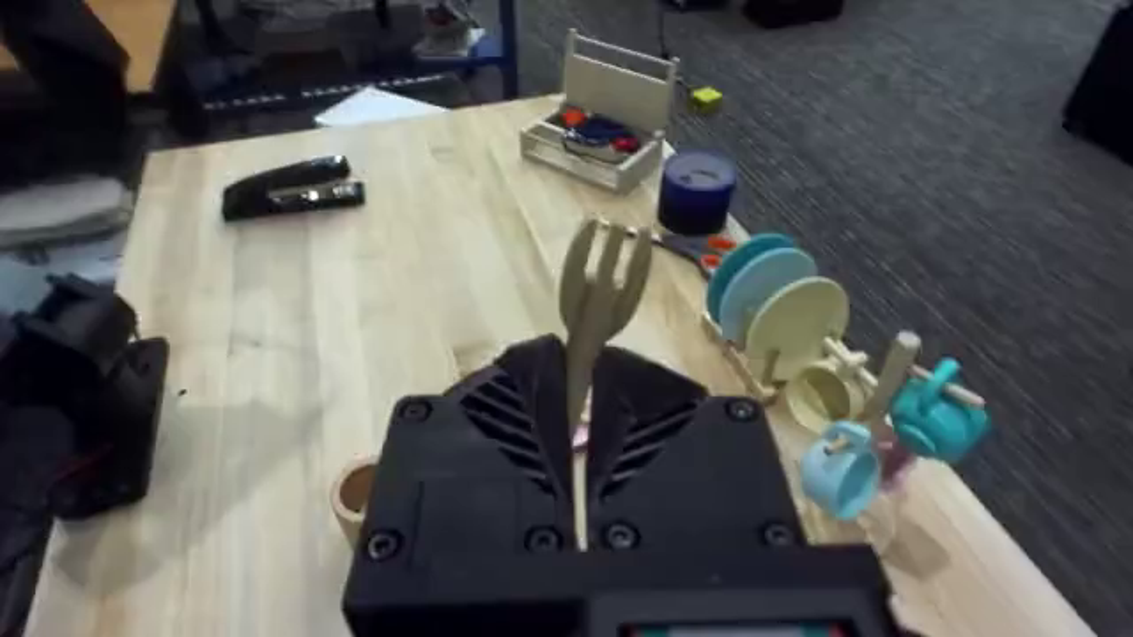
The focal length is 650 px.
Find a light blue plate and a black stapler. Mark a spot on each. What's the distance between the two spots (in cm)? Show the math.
Light blue plate: at (781, 266), depth ≈ 62.7 cm
Black stapler: at (305, 186), depth ≈ 84.3 cm
Difference in the image plane ≈ 56.3 cm
Depth difference = 84.3 − 62.7 = 21.6 cm
Total distance = √(difference in the image plane² + depth difference²) = √(56.3² + 21.6²) = 60.3 cm
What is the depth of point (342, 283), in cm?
76.1
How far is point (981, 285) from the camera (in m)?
2.05
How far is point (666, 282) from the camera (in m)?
0.77
